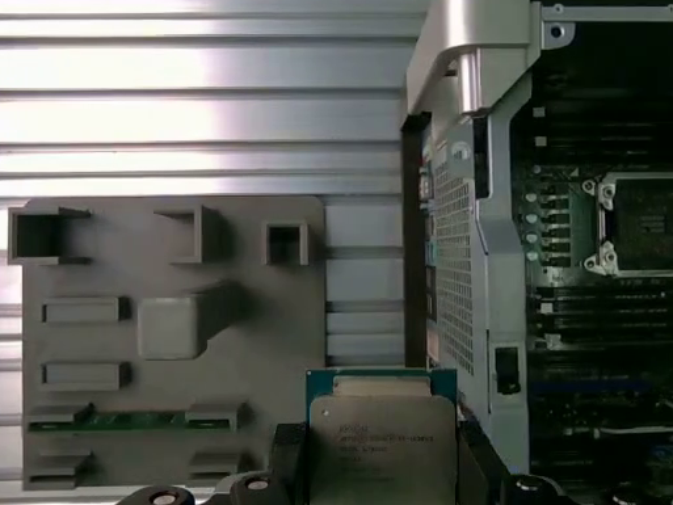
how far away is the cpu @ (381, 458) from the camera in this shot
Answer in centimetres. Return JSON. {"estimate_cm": 15.1}
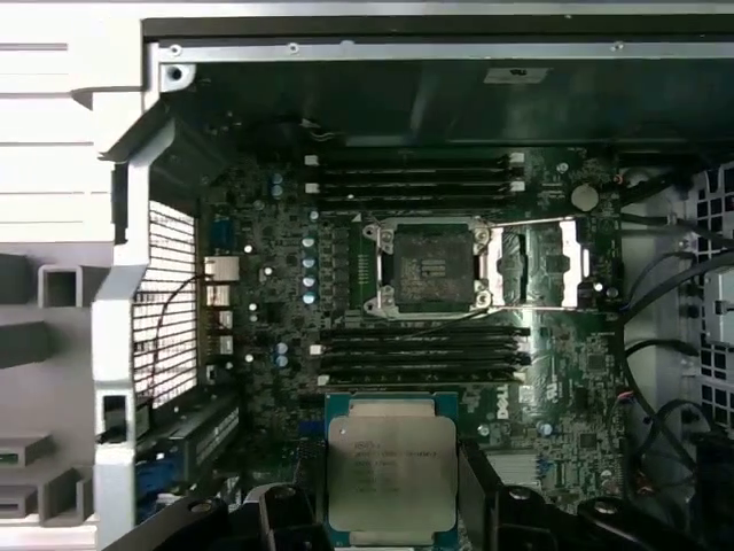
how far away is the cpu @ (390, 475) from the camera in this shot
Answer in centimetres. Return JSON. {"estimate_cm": 15.0}
